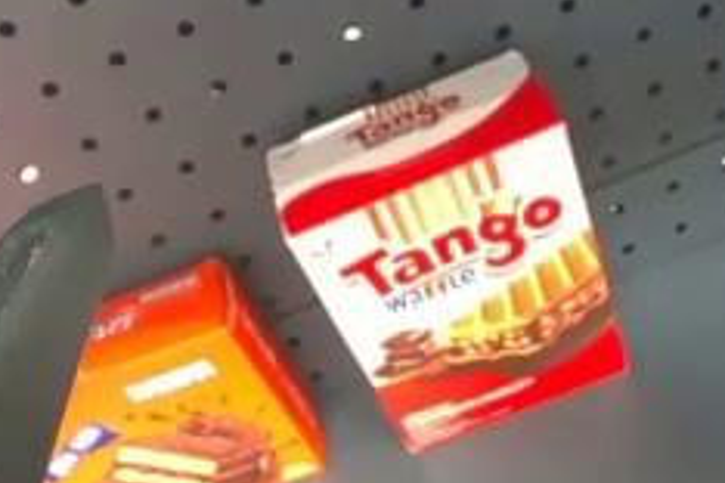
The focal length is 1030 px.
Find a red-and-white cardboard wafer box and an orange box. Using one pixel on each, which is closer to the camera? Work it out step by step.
Red-and-white cardboard wafer box: at (429, 193), depth ≈ 30.2 cm
Orange box: at (187, 428), depth ≈ 35.4 cm
Compare the depths: 30.2 < 35.4
Closer: red-and-white cardboard wafer box
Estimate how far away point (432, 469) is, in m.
0.394
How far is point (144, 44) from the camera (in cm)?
30.2
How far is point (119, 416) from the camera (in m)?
0.344
